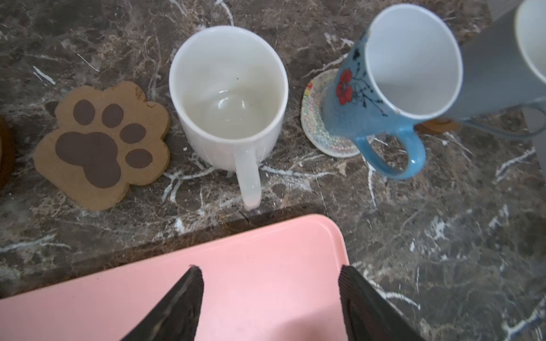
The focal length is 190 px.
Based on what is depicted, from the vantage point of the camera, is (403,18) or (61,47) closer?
(403,18)

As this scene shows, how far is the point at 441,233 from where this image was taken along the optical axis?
252 millimetres

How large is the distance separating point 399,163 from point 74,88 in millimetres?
388

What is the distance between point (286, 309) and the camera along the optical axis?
20.6 centimetres

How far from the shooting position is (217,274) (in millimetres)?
199

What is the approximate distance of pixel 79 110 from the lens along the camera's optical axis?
0.194m

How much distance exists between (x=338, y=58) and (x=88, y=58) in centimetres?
29.5

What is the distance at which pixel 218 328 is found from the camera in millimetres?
194

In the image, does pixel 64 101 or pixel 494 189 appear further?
pixel 494 189

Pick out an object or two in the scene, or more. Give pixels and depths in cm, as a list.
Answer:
- paw coaster (100, 144): 19.3 cm
- cream coaster (312, 117): 23.4 cm

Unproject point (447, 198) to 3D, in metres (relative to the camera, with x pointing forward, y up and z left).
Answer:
(0.259, -0.035, -0.239)

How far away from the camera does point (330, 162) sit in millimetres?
238

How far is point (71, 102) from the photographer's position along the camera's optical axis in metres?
0.194

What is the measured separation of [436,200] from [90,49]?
451mm

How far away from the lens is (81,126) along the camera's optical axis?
19.2 cm

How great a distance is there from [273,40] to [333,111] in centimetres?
13.1

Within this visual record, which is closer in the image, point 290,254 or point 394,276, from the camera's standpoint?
point 290,254

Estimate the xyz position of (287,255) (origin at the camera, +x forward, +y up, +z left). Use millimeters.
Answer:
(212, -88, -18)
